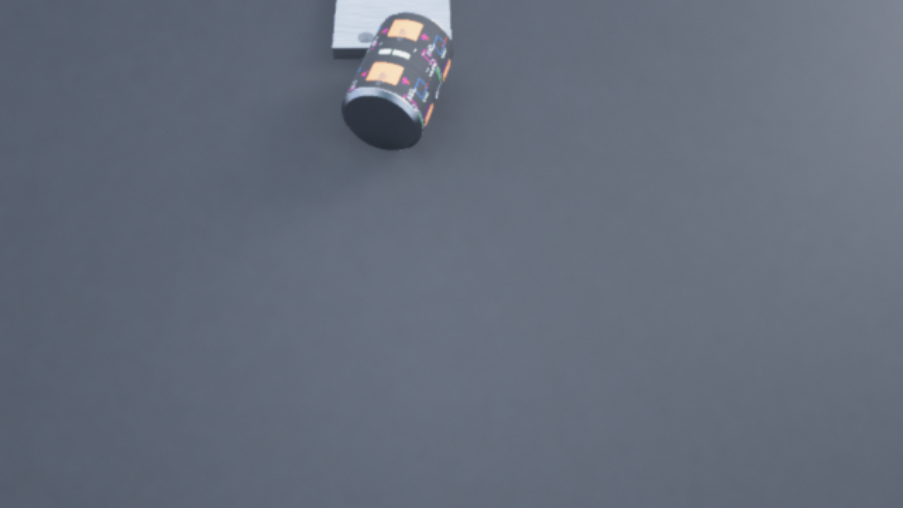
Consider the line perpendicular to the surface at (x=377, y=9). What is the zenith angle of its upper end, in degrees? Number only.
0
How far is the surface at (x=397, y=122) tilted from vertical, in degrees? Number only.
0
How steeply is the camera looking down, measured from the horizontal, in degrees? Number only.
56
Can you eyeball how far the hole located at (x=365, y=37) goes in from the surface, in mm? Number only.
9
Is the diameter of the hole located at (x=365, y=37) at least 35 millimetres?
no
